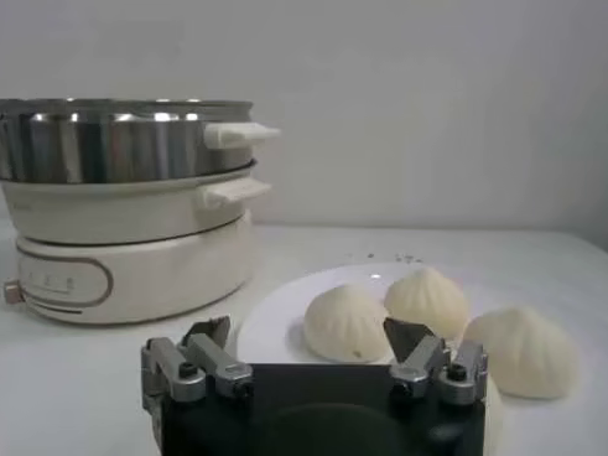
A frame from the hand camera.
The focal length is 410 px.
Along the camera's viewing axis, the point at x=258, y=115 is 64.2 cm out.
In this image, the depth of the point at x=456, y=399 is roughly 14.4 cm.
Between the point at x=207, y=97 and the point at x=110, y=362, the nearer to the camera turns out to be the point at x=110, y=362.
The range from the camera to the point at x=3, y=332 is 36.6 cm.
Between the point at x=40, y=214 and the point at x=403, y=24, the one closer to the camera is the point at x=40, y=214.
The vector from the point at x=3, y=332 to the point at x=207, y=97 has a length of 43.0 cm.
